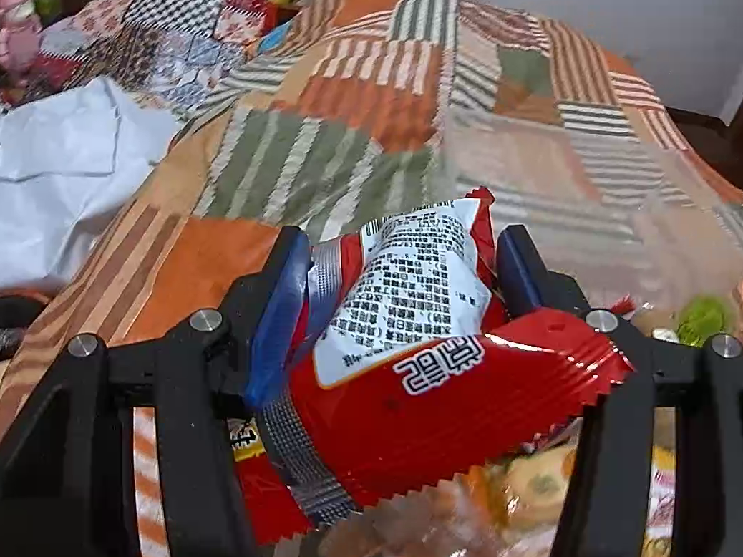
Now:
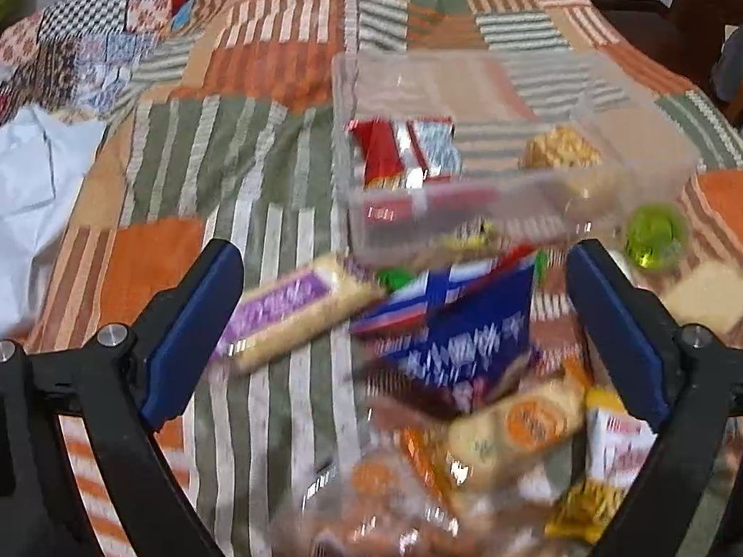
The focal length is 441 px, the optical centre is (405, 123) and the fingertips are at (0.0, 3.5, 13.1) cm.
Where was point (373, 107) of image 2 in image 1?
[459, 164]
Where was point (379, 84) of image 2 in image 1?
[465, 144]
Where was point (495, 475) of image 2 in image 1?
[545, 515]
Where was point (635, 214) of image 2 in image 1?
[690, 302]
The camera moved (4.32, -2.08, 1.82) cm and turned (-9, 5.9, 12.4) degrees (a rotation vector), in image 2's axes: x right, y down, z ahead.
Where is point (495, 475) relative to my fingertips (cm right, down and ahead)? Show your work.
In image 1: (545, 515)
Lens distortion: too large to triangulate
Depth by eye ~ 15.4 cm
Right of the camera ~ 4.2 cm
Down from the camera ~ 16.5 cm
From the fingertips = (right, down, depth) - fingertips = (4.2, 16.5, 15.4) - (0.0, 3.5, 13.1) = (4.2, 13.0, 2.3) cm
Is that point where the fingertips would close? no
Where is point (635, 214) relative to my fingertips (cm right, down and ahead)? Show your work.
In image 1: (690, 302)
Lens distortion: too large to triangulate
Depth by eye ~ 29.3 cm
Right of the camera ~ 17.2 cm
Down from the camera ~ 6.8 cm
From the fingertips = (right, down, depth) - fingertips = (17.2, 6.8, 29.3) - (0.0, 3.5, 13.1) = (17.2, 3.3, 16.2) cm
Is that point where the fingertips would close? no
